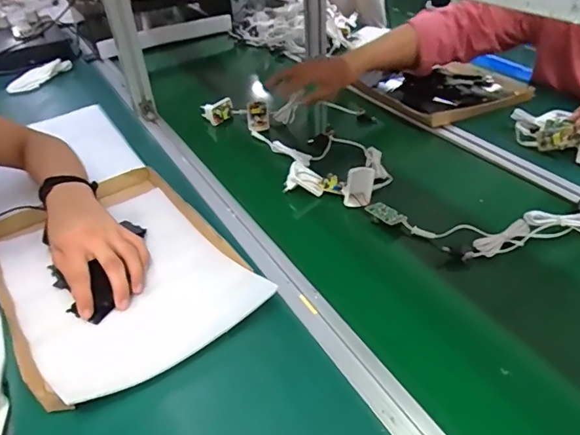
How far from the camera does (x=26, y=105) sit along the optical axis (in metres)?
1.16

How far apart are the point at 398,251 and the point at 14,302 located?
0.51 metres

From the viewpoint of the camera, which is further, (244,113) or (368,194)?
(244,113)

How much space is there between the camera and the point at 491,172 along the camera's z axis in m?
0.85

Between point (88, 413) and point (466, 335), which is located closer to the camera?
point (88, 413)

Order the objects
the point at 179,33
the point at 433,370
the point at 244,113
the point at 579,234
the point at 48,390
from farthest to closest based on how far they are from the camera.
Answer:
the point at 179,33
the point at 244,113
the point at 433,370
the point at 579,234
the point at 48,390

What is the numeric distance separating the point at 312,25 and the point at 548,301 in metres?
0.83

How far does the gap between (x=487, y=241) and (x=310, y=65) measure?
49.3 cm

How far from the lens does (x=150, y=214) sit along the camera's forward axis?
0.69 m

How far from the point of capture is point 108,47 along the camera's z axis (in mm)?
1362

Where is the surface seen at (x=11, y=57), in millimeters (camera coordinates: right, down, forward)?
(-798, -459, 1338)

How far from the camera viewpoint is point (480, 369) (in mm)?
642

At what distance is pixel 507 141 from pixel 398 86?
0.28 metres

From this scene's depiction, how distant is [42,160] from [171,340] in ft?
1.59

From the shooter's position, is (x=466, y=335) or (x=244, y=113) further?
(x=244, y=113)

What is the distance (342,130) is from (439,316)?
1.459 ft

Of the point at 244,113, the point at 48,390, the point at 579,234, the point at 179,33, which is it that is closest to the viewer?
the point at 48,390

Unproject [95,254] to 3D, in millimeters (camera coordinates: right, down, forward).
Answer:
(-232, 44, 552)

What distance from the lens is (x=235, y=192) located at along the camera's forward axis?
927 millimetres

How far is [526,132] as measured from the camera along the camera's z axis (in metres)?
0.82

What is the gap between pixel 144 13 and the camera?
4.840 feet

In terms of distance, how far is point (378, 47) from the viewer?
91.0 cm

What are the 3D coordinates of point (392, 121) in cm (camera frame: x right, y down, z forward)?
(20.6, -19.3, 93.3)
